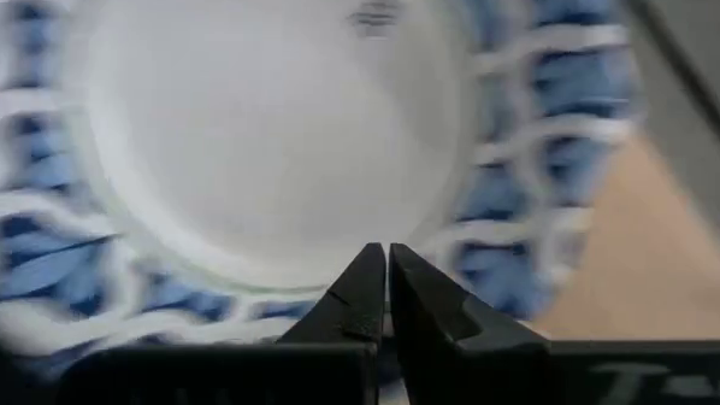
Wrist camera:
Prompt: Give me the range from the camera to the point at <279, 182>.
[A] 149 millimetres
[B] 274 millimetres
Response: A

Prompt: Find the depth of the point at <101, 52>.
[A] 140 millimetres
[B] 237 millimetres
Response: A

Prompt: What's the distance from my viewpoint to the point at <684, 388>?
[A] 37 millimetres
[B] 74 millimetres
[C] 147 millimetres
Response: A

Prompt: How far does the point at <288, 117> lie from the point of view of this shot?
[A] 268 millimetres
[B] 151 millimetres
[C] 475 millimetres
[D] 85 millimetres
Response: B

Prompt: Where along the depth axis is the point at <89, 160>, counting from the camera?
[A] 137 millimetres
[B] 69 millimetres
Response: A

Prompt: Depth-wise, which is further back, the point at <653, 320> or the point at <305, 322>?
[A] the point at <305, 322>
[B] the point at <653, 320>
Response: B

